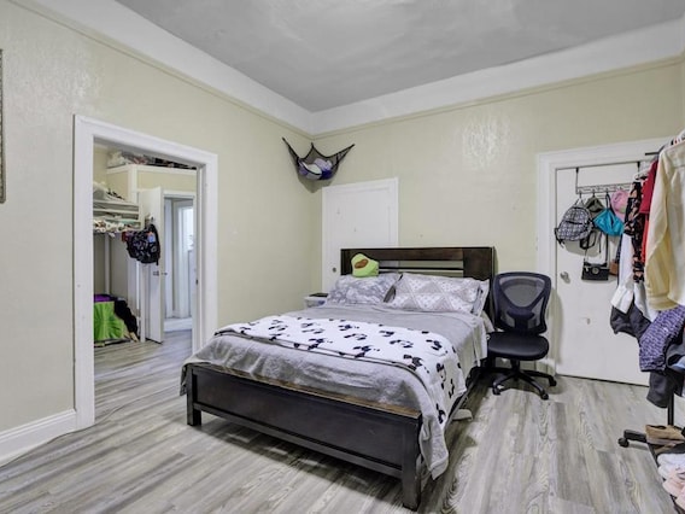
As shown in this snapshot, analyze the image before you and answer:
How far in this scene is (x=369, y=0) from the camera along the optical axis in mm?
2668

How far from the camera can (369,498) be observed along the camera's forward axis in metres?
1.79

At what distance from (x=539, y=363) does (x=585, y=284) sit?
86 centimetres

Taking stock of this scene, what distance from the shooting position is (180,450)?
2237 millimetres

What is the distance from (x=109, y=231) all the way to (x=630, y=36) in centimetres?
584

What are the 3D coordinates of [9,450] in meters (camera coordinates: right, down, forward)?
(-1.95, 1.13, 2.17)

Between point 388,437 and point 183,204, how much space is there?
5.95 metres

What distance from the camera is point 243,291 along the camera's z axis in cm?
384

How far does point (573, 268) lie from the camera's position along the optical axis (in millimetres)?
3376

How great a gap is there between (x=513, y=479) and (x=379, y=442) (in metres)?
0.76

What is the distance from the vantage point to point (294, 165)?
4545 mm

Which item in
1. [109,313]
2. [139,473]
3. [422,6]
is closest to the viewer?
[139,473]

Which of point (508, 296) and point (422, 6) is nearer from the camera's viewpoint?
point (422, 6)

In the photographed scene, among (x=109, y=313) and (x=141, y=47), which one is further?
(x=109, y=313)

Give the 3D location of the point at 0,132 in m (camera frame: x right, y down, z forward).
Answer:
(-1.98, -0.72, 2.15)

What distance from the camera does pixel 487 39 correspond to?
3143 mm

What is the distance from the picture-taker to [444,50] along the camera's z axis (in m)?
3.31

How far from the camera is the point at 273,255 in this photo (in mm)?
4231

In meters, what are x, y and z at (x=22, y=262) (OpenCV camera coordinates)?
(-1.94, 0.03, 2.24)

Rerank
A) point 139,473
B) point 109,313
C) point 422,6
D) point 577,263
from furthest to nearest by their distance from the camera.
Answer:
point 109,313
point 577,263
point 422,6
point 139,473

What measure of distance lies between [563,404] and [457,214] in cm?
199

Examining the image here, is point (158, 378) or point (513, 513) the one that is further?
point (158, 378)

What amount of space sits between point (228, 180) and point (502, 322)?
9.79 ft
